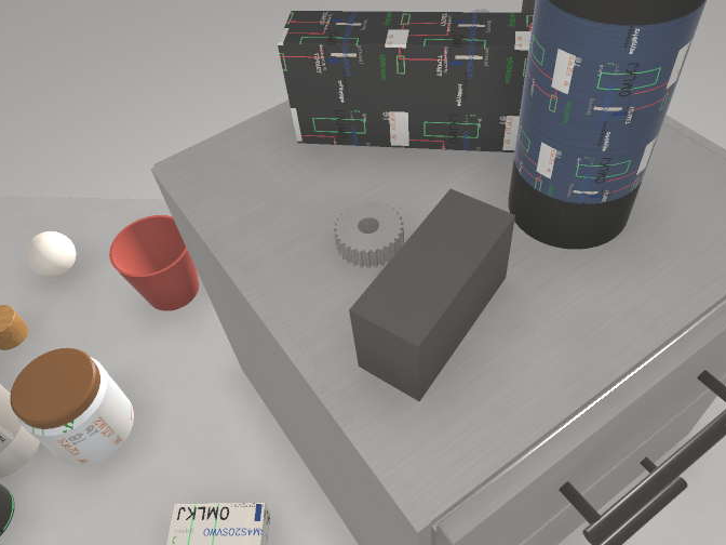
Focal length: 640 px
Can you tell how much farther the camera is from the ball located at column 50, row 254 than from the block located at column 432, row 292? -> 45.5 centimeters
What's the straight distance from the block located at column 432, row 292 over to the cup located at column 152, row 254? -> 54.3 centimeters
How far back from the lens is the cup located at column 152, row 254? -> 77.5 centimeters
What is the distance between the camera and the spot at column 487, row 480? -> 31.7 centimeters
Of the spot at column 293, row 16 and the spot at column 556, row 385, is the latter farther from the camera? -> nope
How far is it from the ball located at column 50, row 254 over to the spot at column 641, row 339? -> 67.7 centimeters
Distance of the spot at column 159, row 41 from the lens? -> 261.3 centimeters
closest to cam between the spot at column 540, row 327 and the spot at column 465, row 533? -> the spot at column 465, row 533
